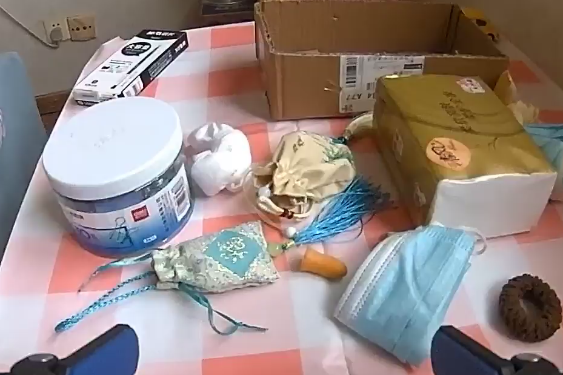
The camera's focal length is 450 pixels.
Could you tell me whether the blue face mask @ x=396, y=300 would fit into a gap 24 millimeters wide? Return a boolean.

false

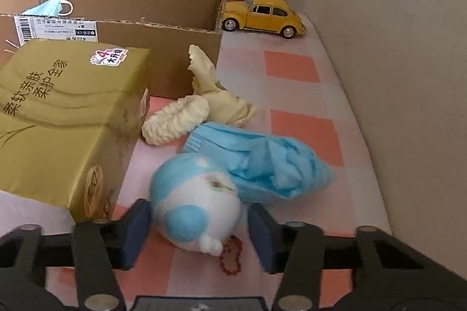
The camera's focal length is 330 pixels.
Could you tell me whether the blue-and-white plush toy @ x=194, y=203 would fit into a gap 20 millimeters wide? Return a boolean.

false

